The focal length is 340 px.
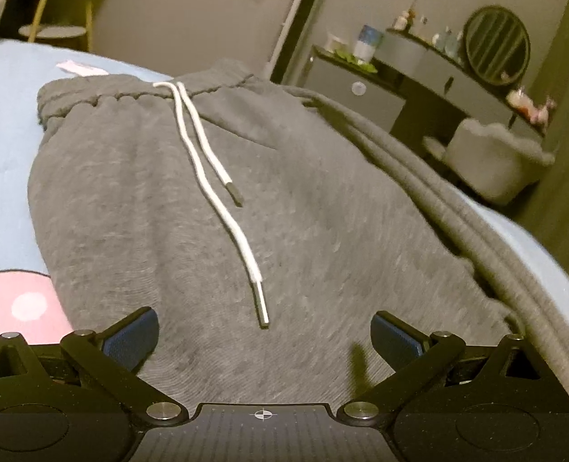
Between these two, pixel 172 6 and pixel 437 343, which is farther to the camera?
pixel 172 6

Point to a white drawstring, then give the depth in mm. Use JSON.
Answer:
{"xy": [210, 192], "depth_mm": 206}

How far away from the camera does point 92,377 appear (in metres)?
0.067

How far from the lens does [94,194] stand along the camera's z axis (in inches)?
6.54

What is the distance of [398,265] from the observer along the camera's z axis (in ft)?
0.650

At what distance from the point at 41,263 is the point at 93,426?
0.438ft

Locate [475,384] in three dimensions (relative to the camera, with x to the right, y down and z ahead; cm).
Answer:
(4.4, 3.5, 6.2)

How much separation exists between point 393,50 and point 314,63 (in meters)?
0.364

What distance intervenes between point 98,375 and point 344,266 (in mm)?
153

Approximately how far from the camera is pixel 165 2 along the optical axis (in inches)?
53.48

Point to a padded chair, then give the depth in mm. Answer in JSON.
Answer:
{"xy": [494, 160], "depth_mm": 1102}

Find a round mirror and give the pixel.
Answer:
(496,53)

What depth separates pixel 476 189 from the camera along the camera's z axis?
1.207 m

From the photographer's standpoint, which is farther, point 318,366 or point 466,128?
point 466,128

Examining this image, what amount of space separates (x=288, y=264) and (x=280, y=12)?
1.632 metres

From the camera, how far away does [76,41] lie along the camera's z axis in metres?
1.372

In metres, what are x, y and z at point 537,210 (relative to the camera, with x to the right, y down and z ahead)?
(1.135, -0.093, 1.194)

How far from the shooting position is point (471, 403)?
0.056 metres

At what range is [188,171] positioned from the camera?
0.719 feet

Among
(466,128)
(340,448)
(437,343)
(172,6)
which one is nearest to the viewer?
(340,448)
